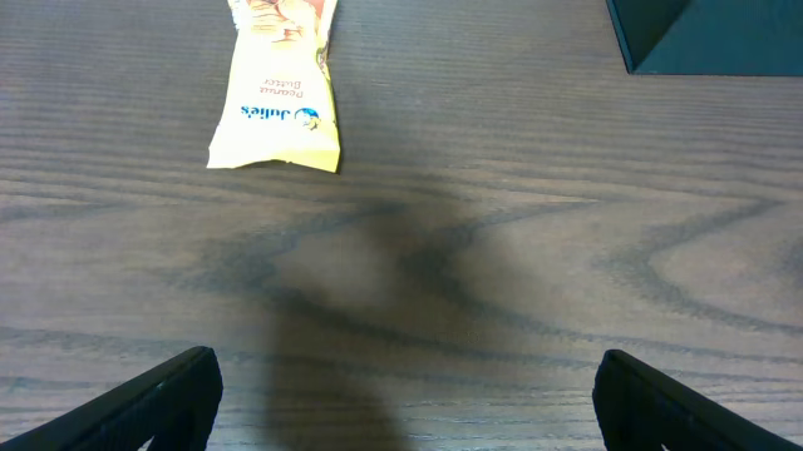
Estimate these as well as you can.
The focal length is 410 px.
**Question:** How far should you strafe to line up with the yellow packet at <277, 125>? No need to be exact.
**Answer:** left 64 mm

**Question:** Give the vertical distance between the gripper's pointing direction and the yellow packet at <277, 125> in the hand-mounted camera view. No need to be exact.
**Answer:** up 27 mm

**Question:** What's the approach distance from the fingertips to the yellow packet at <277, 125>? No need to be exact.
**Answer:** 137 mm

